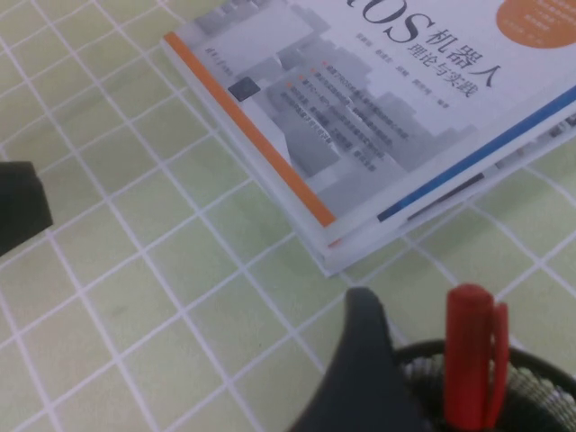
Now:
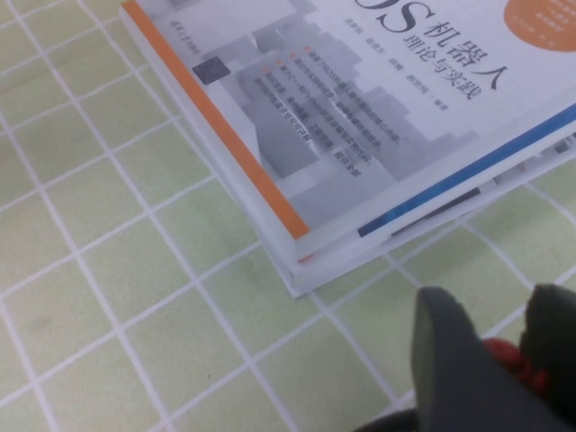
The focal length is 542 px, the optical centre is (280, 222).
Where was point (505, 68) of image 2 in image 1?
[498, 67]
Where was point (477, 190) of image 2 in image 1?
[481, 175]
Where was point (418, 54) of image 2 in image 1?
[421, 60]
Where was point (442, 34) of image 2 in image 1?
[442, 41]
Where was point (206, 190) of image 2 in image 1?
[246, 191]
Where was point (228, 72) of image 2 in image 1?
[258, 89]
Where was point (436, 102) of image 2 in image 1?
[439, 101]
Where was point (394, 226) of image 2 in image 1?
[408, 211]
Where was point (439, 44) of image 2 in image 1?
[440, 50]
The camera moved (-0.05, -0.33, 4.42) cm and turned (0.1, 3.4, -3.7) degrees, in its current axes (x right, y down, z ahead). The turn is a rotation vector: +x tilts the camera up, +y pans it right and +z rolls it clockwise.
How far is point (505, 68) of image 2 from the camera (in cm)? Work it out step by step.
Same point in image 1: (498, 67)
Lens distortion: small
With the camera's turn undone = (498, 67) rotated by (-0.1, -3.4, 3.7) degrees = (471, 84)
Parallax in x = 471 − 505 = -34 px
Pixels from centre = 471 − 280 = 191 px
Depth = (focal length × move right − pixels from centre × move ahead) / parallax = (542 × (-0.05) − 191 × 4.42) / (-34) = (-27.1 − 844.22) / (-34) = -871.32 / (-34) = 25.6 cm
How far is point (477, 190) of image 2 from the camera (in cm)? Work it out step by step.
Same point in image 1: (481, 175)
Lens distortion: small
With the camera's turn undone = (481, 175) rotated by (-0.1, -3.4, 3.7) degrees = (448, 189)
Parallax in x = 448 − 477 = -29 px
Pixels from centre = 448 − 280 = 168 px
Depth = (focal length × move right − pixels from centre × move ahead) / parallax = (542 × (-0.05) − 168 × 4.42) / (-29) = (-27.1 − 742.56) / (-29) = -769.66 / (-29) = 26.5 cm
